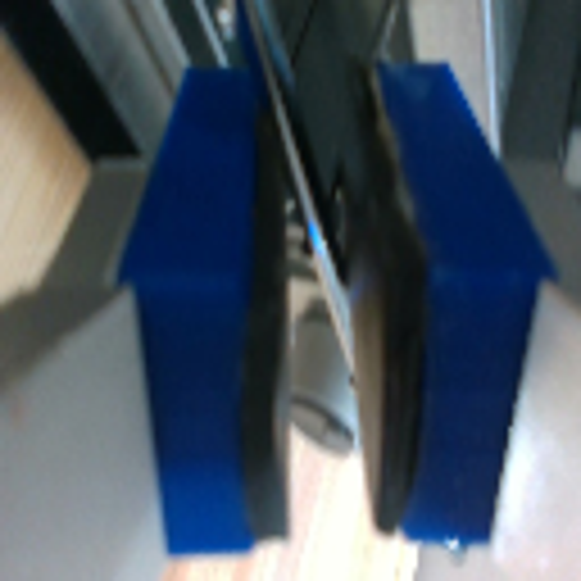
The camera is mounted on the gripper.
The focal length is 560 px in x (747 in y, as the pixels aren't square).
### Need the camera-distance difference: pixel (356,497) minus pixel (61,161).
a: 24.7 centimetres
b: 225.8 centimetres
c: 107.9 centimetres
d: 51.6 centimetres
a: 24.7 centimetres

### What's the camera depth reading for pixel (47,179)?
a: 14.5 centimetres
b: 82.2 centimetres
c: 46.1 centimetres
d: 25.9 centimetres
a: 14.5 centimetres

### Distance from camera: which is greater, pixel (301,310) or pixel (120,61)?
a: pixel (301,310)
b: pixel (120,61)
a: pixel (301,310)

